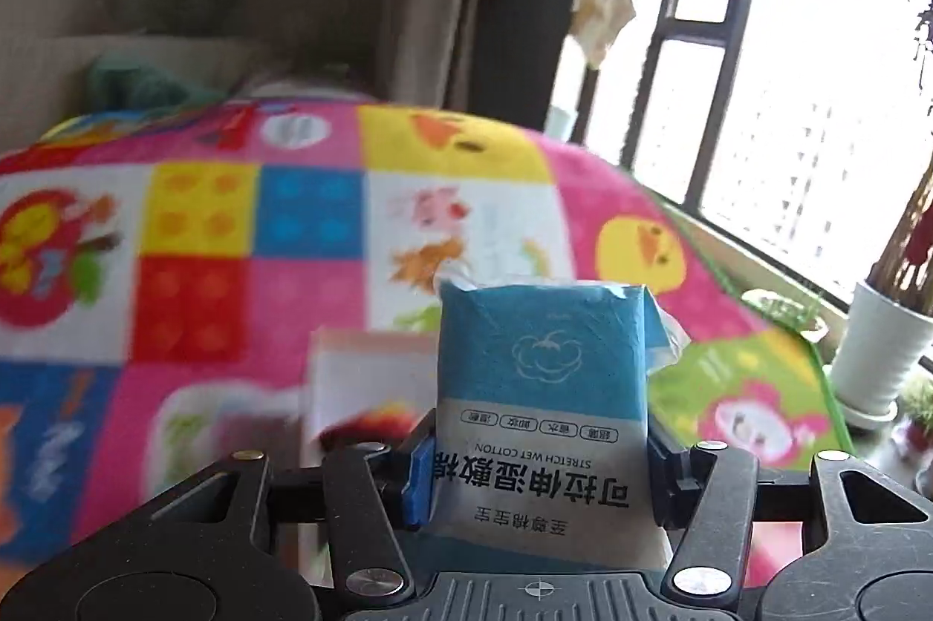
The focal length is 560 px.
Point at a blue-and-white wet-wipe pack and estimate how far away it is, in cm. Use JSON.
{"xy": [541, 481], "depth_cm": 11.3}
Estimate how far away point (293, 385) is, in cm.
36.4
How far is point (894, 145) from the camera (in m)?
1.868
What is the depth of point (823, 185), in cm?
219.5
